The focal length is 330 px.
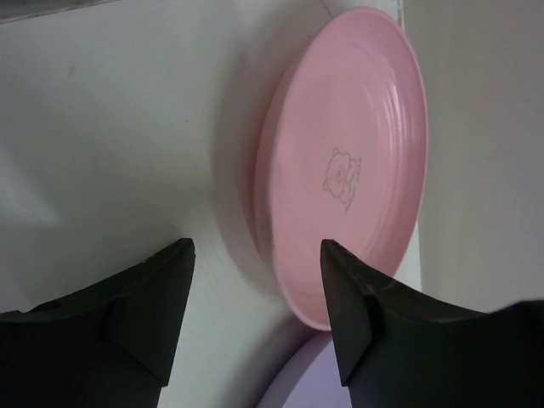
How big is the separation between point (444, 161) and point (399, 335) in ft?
1.11

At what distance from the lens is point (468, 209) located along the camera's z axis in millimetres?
362

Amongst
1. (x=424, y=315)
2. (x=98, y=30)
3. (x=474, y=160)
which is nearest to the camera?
(x=424, y=315)

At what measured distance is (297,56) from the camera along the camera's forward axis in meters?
0.17

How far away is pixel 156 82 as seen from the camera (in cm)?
13.1

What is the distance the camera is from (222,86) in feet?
0.50

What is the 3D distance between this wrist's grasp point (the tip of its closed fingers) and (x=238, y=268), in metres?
0.04

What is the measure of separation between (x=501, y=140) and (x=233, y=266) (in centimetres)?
28.2

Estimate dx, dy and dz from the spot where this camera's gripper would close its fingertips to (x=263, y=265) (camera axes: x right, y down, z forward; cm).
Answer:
(-0.1, 1.7, 4.4)

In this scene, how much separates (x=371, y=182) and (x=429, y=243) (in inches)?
7.55

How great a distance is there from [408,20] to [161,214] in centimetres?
28.1

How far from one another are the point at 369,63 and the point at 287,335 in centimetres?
19.7

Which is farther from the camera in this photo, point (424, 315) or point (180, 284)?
point (180, 284)

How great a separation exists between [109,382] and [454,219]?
394 millimetres

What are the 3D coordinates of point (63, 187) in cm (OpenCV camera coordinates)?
(-7.2, -0.7, 11.3)

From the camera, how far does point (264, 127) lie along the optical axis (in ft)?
0.54

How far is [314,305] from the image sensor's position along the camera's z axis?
208 mm

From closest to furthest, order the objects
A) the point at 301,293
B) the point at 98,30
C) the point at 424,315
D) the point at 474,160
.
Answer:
the point at 424,315, the point at 98,30, the point at 301,293, the point at 474,160

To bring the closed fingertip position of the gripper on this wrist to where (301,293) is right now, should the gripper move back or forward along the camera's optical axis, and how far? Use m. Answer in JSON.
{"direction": "forward", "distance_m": 0.053}

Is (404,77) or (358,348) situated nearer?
(358,348)

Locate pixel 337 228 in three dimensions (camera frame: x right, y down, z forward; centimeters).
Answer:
(4.6, 1.4, 24.5)

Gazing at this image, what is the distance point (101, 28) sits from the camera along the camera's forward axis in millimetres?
114

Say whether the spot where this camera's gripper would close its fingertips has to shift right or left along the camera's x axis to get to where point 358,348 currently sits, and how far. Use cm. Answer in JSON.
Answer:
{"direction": "right", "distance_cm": 2.8}

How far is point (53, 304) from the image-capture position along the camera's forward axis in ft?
0.24

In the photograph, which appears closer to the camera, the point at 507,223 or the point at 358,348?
the point at 358,348

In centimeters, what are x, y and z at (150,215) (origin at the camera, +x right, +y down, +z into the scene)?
(-5.2, 0.3, 13.8)

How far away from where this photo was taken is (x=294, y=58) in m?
0.18
